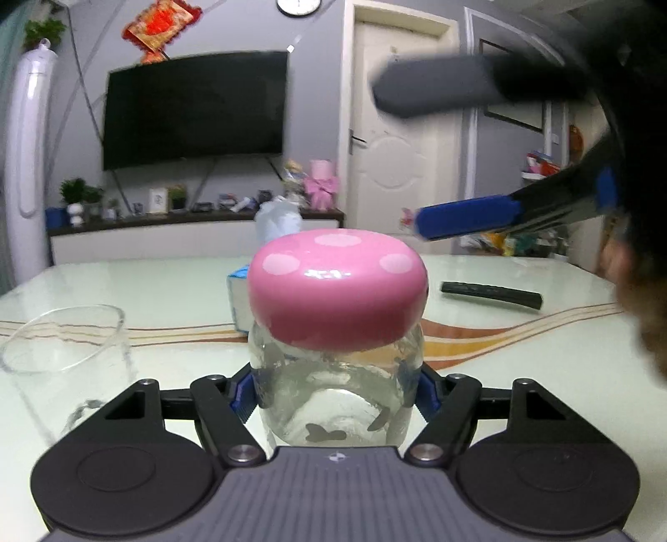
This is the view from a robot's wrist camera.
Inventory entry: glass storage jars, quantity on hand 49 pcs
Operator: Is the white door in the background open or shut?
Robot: Shut
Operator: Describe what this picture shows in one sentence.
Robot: A gripper holds a clear jar with a pink, white-spotted lid over a pale glossy table, with a second gripper blurred at the right and a TV on the wall behind.
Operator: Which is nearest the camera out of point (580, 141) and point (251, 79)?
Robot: Point (251, 79)
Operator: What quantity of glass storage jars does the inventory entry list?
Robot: 49 pcs
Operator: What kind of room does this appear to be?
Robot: It looks like a home living area with a wall-mounted television.
